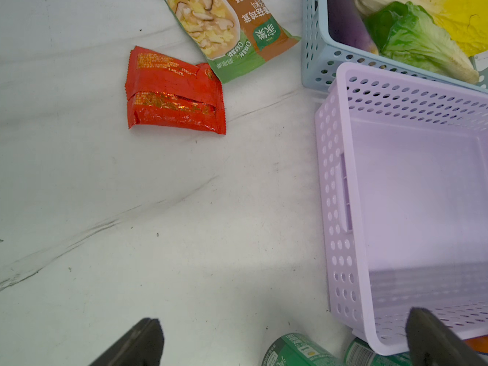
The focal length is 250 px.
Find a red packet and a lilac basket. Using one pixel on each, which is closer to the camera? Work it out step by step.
Red packet: pixel (174, 90), depth ≈ 25.1 cm
Lilac basket: pixel (451, 227), depth ≈ 35.6 cm
Compare the depths: 25.1 < 35.6
Closer to the camera: red packet
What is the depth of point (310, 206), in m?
0.295
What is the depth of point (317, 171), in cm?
30.9
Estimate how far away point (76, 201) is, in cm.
22.3
